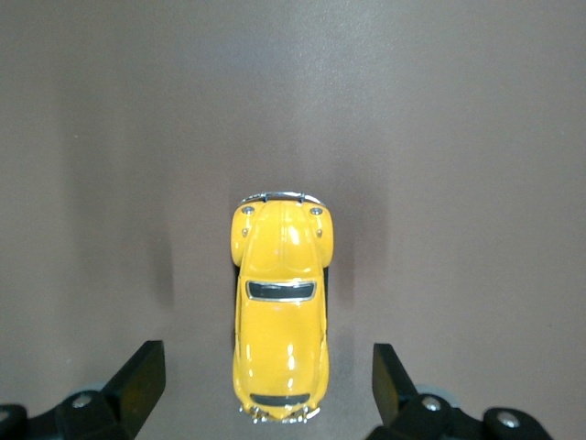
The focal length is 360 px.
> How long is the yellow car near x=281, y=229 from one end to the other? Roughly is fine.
0.10 m
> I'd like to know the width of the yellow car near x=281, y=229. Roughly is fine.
0.04 m
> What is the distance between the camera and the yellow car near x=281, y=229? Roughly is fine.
0.15 m
